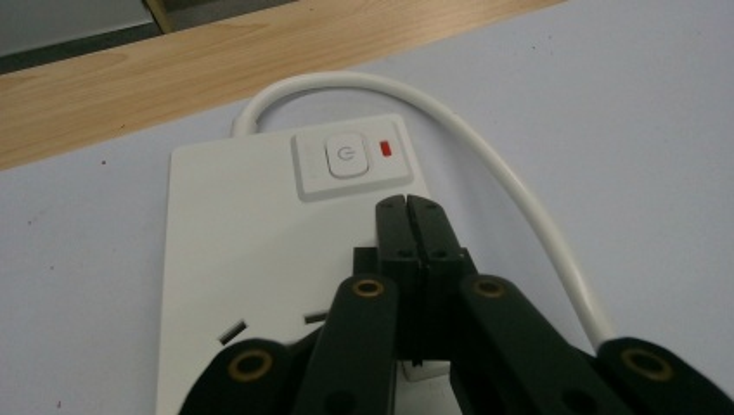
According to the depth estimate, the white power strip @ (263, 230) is 0.118m from the camera.
